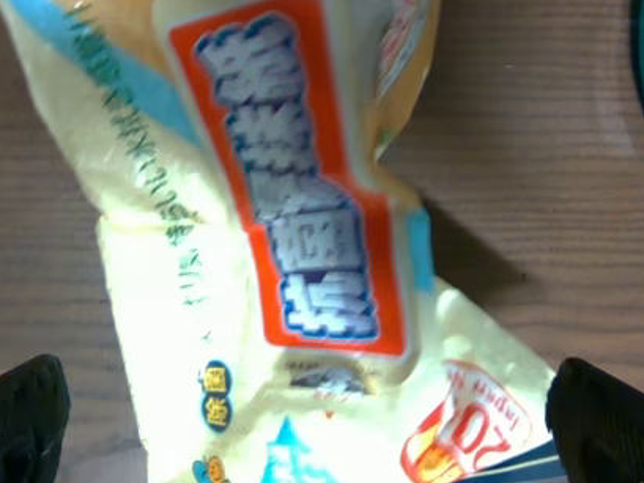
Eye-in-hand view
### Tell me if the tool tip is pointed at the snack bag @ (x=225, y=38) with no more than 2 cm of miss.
No

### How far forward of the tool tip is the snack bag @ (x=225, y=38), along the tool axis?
0.038 m

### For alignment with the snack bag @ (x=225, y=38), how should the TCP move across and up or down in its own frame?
0.015 m left, 0.057 m up

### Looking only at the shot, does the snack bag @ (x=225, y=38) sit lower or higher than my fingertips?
Higher

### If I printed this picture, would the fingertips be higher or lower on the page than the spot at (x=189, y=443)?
Higher

